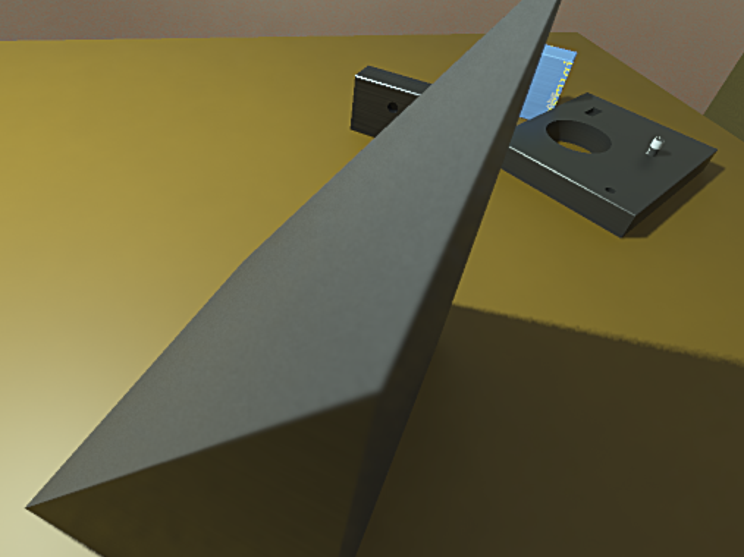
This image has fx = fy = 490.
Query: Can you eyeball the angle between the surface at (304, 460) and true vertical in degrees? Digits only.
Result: 0
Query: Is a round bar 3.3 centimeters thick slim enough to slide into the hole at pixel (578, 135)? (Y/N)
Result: Y
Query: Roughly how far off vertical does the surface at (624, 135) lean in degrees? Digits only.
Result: 90
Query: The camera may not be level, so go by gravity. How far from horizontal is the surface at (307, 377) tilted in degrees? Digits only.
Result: 56
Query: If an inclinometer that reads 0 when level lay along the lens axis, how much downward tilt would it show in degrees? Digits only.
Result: 46
